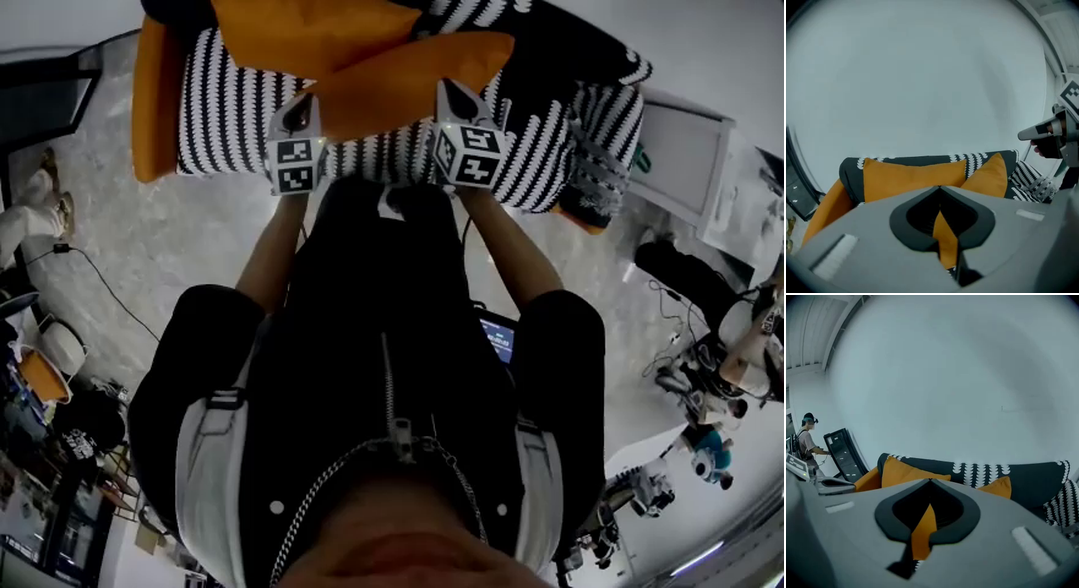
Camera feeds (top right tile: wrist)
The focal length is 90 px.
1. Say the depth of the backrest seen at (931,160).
532 mm
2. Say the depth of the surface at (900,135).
497 mm
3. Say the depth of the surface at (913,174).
366 mm
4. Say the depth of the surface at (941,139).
537 mm
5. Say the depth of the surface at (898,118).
458 mm
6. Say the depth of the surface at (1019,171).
595 mm
